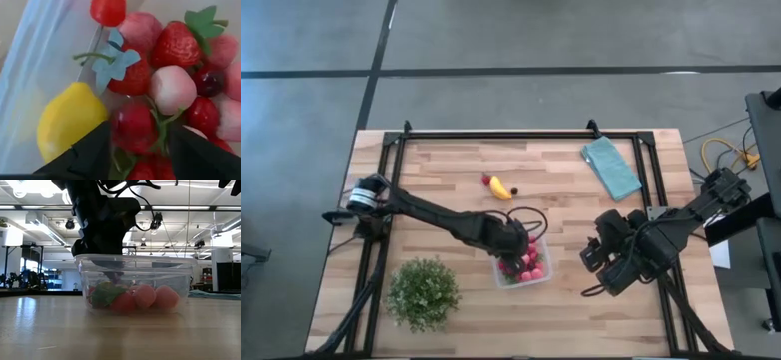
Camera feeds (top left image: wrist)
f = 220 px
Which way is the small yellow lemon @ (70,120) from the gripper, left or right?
Left
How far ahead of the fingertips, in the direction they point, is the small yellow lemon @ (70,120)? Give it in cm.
0.8 centimeters
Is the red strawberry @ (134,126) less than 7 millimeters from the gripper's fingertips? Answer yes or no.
No
